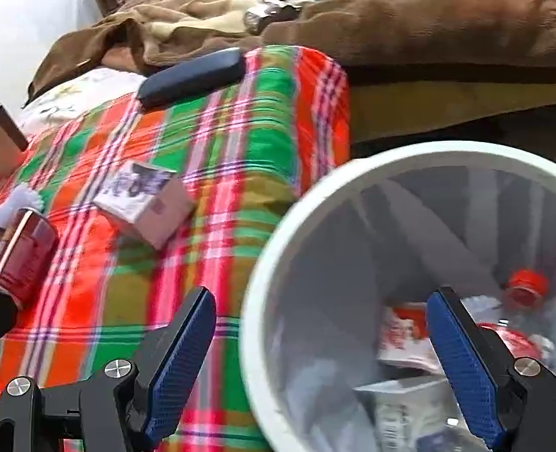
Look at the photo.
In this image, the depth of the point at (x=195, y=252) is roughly 25.0 centimetres.
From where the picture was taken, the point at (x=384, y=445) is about 21.6 centimetres away.
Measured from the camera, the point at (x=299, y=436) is 15.3 centimetres away.
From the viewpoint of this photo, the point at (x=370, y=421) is 23.8 centimetres away.
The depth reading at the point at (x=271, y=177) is 28.5 centimetres.
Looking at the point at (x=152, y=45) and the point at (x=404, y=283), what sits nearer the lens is the point at (x=404, y=283).
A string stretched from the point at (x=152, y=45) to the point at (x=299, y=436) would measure 86.2 centimetres.
